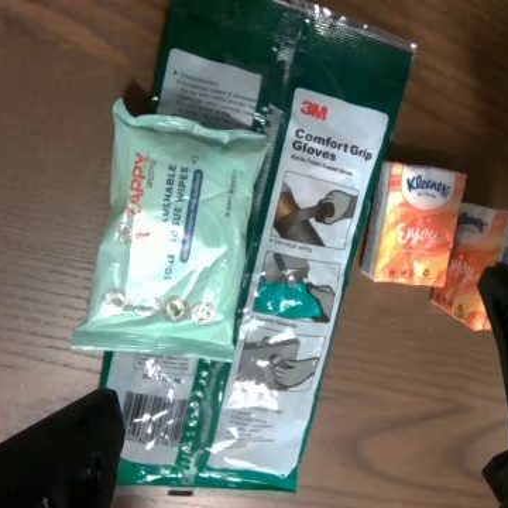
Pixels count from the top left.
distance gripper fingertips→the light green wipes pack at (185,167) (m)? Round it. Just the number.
0.16

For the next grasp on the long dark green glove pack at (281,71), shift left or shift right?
left

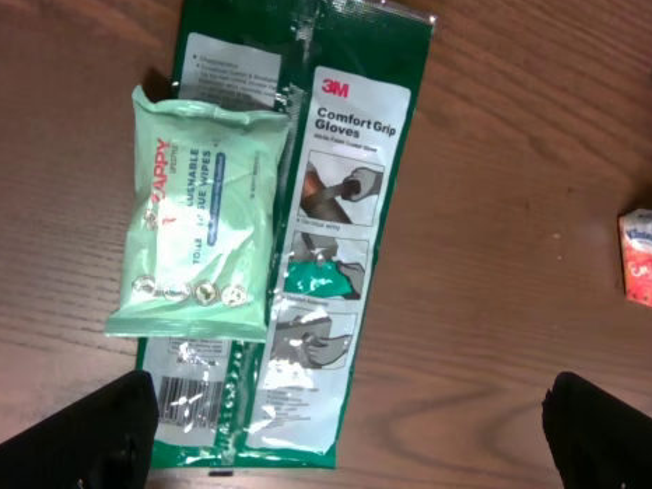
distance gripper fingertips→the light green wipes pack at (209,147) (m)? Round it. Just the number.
0.17

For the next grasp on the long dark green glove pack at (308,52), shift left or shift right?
left

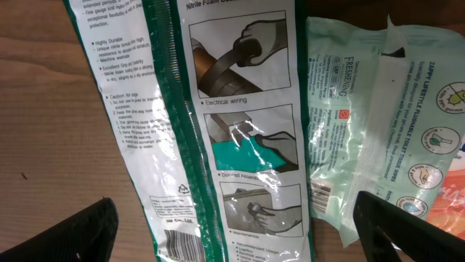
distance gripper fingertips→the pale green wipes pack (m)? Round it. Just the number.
0.09

